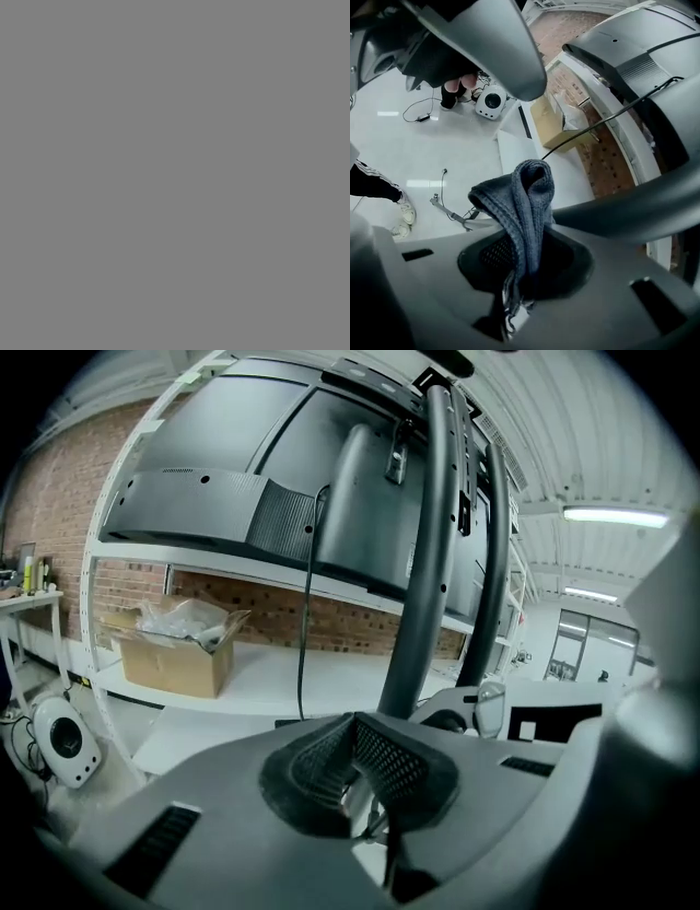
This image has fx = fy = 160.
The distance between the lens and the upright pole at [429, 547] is 17.1cm.
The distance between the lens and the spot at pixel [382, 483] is 20.9cm.
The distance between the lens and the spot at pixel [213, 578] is 81.1cm.
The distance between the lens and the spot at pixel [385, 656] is 143.9cm.
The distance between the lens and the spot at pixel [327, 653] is 115.7cm.
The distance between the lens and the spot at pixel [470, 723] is 10.9cm.
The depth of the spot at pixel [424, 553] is 17.4cm.
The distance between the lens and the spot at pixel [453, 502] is 15.8cm.
